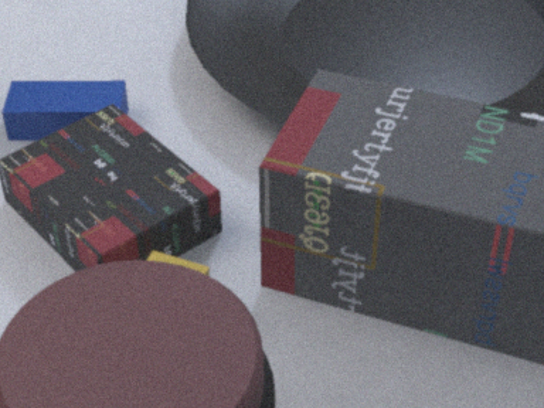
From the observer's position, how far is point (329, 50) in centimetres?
63.9

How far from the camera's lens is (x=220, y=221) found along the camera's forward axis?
20.86 inches

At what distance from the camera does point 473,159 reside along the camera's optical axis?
46.2 centimetres

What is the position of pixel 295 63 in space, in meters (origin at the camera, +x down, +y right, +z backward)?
(-0.078, 0.013, -0.630)

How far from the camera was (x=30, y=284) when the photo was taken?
20.13 inches

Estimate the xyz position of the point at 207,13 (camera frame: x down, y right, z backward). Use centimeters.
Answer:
(-10.7, -3.7, -64.1)

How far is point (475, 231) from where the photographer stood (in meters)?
0.441

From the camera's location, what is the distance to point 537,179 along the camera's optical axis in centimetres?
45.3

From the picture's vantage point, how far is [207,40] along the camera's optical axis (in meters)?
0.620

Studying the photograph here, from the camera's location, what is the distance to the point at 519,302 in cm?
45.6

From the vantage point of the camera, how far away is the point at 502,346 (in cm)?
47.6
